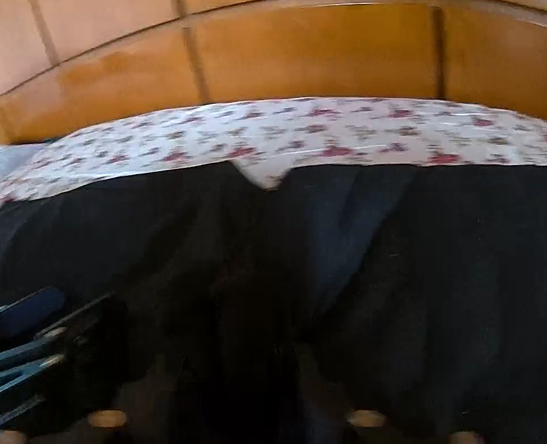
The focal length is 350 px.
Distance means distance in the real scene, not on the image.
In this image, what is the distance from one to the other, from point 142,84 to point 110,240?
1.590 ft

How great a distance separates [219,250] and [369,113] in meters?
0.277

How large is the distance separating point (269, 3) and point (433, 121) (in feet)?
0.950

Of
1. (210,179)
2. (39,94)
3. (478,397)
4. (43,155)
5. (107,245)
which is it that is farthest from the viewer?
(39,94)

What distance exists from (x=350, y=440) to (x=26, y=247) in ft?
0.884

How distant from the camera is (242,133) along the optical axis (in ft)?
1.286

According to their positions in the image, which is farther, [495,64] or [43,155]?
[43,155]

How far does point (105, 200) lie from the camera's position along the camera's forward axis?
0.256 m

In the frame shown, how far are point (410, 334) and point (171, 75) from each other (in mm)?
585

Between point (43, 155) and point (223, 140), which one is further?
point (43, 155)

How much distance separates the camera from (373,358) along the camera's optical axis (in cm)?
11.9

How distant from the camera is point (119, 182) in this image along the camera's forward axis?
27.4 cm

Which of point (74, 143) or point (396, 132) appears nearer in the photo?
point (396, 132)

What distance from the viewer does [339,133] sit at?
0.345 m

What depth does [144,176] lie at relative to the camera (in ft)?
0.910

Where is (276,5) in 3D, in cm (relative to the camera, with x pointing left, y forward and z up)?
(-1.3, 43.5, 31.8)

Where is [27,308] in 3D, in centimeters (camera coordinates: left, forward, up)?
(15.0, 16.9, -5.1)

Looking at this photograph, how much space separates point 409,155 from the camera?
0.937 ft

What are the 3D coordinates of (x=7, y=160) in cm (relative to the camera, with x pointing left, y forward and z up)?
(61.8, 63.2, 16.6)

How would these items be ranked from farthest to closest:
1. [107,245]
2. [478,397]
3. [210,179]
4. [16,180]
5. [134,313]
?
1. [16,180]
2. [210,179]
3. [107,245]
4. [134,313]
5. [478,397]

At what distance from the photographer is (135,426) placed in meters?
0.065

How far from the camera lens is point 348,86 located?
0.474 metres

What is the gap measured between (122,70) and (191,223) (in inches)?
20.97
